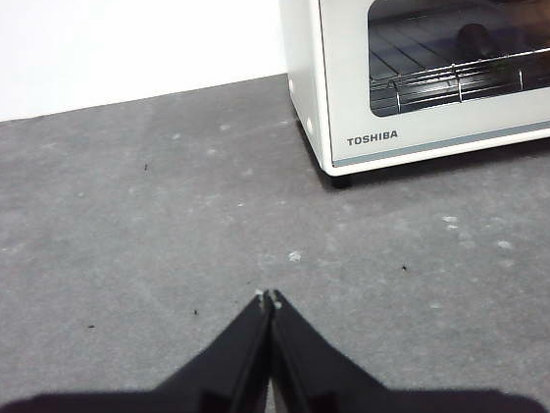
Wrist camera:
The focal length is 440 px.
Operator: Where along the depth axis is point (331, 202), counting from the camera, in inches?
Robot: 15.5 inches.
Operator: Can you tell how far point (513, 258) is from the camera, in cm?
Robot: 30.2 centimeters.
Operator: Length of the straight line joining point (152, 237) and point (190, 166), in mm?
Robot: 133 millimeters.
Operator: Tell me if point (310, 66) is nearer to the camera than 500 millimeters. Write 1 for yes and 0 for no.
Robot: 1
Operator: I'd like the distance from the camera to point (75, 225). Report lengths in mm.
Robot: 424 millimeters.
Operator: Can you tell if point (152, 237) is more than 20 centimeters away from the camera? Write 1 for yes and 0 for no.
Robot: 1
